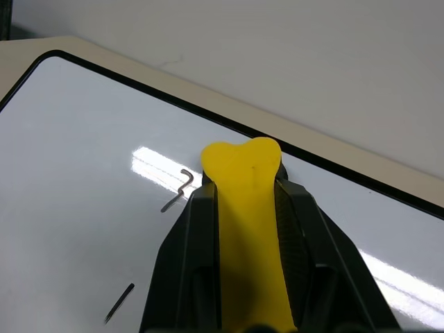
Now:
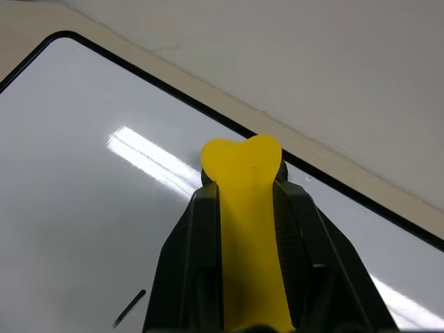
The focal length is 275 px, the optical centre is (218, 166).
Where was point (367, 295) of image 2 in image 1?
on the gripper
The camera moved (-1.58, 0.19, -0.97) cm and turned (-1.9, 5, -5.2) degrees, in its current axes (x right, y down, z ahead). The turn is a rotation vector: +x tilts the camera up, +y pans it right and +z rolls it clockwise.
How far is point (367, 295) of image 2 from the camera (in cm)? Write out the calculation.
Same point in image 1: it moves with the camera, so can't triangulate
Depth ≈ 5.8 cm
